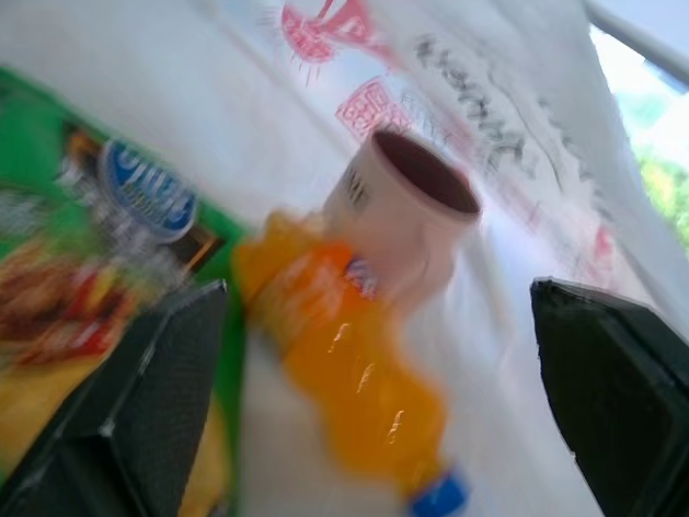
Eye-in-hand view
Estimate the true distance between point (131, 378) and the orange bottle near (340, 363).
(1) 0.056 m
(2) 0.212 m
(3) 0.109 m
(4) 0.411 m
3
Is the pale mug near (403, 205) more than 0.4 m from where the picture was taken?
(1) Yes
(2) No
2
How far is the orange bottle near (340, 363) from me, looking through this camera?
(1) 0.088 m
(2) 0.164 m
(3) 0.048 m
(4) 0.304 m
2
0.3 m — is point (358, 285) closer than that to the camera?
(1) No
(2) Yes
2
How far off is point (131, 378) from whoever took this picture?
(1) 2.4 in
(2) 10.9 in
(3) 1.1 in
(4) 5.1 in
1
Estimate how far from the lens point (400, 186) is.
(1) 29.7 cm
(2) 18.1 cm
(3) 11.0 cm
2
